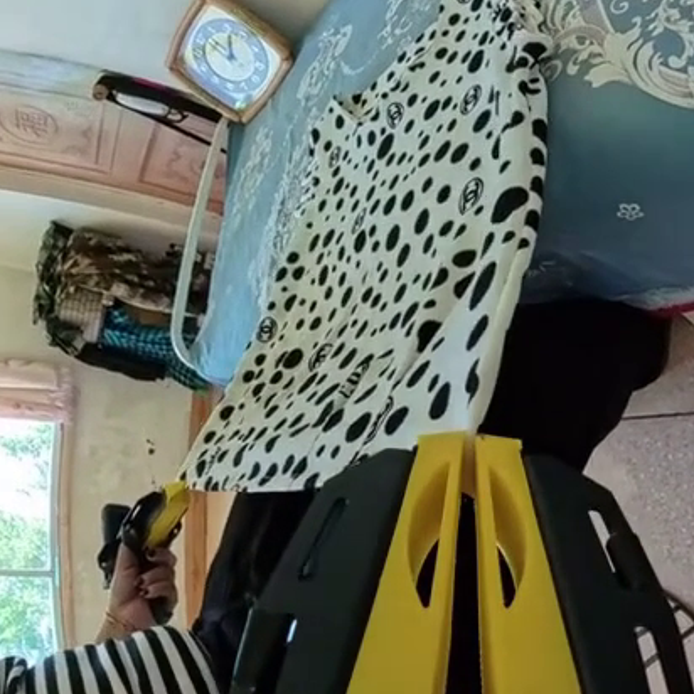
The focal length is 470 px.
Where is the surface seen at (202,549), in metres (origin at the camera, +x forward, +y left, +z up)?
(3.649, 1.261, -1.597)

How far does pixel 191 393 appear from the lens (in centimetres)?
379.5

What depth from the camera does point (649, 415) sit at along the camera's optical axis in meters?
0.81

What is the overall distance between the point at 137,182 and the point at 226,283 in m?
1.64

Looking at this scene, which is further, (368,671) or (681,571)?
(681,571)

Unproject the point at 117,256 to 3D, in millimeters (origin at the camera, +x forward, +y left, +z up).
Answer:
(2773, 1395, 577)

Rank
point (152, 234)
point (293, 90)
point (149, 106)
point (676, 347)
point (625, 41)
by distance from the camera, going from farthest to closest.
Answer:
point (152, 234)
point (149, 106)
point (293, 90)
point (676, 347)
point (625, 41)

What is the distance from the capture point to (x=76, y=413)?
3.36 m

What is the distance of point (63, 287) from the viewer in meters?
2.67

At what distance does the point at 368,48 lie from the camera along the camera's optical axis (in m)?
0.93

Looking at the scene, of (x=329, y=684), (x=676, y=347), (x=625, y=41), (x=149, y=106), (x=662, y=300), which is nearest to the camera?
(x=329, y=684)

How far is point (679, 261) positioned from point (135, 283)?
9.412 feet

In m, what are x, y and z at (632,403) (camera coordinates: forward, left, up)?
(0.847, -0.583, -0.098)

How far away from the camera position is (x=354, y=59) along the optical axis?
0.98 meters

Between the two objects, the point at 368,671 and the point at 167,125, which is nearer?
the point at 368,671

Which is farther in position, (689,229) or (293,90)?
(293,90)

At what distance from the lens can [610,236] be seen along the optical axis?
44.7cm

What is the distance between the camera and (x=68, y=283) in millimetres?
2670

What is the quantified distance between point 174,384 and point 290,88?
2.82 m

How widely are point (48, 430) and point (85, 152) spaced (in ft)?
6.74

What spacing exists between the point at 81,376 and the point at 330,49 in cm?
312.4

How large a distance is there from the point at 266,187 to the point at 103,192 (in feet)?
6.19

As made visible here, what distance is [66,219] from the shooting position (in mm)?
2753
